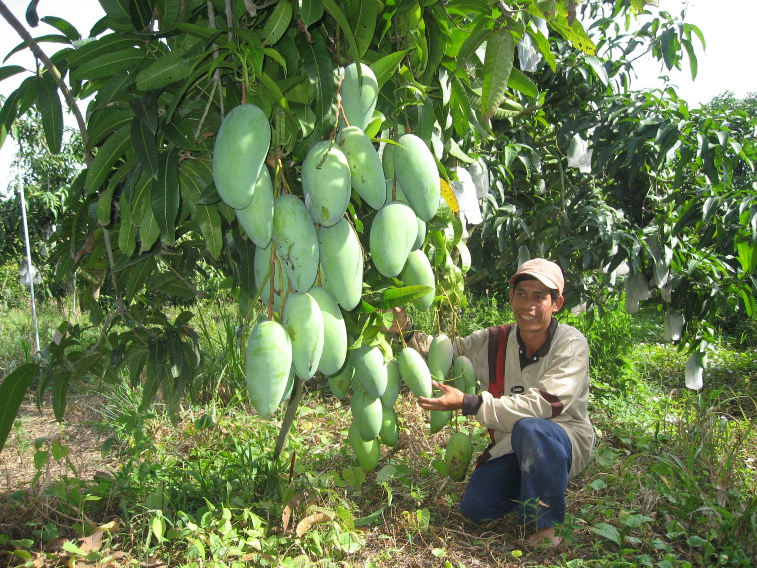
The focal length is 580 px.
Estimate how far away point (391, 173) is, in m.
1.015
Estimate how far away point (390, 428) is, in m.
1.558
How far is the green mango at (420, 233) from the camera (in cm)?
107.4
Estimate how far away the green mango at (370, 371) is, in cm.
114.6
